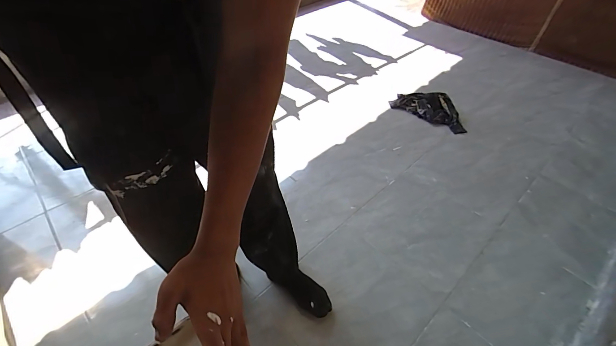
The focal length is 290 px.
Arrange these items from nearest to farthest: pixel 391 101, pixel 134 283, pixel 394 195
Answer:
pixel 134 283, pixel 394 195, pixel 391 101

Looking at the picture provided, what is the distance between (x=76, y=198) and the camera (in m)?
1.11

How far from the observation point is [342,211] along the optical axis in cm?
110.0

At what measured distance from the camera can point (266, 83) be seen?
0.33 meters

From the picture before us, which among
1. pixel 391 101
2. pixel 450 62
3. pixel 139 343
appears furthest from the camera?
pixel 450 62

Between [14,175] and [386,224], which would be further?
[14,175]

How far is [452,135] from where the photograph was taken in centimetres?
138.5

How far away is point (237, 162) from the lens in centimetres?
36.1

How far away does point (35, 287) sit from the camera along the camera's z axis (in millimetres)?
901

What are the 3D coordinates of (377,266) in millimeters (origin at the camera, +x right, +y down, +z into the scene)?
(223, 299, 944)

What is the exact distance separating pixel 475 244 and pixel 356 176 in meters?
0.49

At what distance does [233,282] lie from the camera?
37.7cm

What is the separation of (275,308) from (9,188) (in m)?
1.26

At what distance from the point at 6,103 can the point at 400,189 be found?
195.9 cm

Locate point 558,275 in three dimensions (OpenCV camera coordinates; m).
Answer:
(0.789, 0.322, 0.928)

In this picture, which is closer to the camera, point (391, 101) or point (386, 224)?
point (386, 224)

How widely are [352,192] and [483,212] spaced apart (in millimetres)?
480

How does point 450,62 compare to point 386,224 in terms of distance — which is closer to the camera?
point 386,224

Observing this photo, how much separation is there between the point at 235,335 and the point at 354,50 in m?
2.00

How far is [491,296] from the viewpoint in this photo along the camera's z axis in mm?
888

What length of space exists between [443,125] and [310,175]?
0.72 meters

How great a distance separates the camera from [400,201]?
3.690 ft

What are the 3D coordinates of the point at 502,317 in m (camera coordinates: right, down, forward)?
(0.557, 0.413, 0.843)
